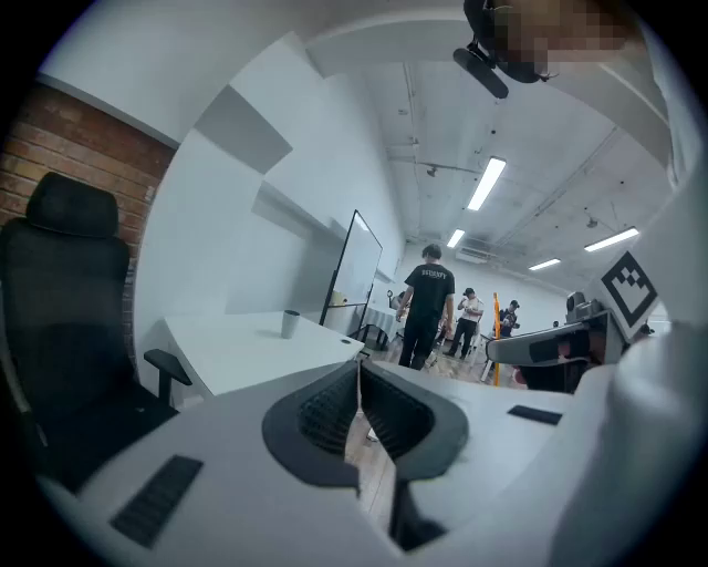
**Question:** camera to the spot at column 292, row 223 distance pls
**Answer:** 1191mm

**Question:** Distance of the cup at column 290, row 321 from camera < 2000mm?
**Answer:** yes

**Question:** what is distance of the table at column 238, row 349 to the camera
**Answer:** 494mm

**Question:** What distance is there between the table at column 238, row 349 and the spot at column 309, row 350?
**Answer:** 289mm

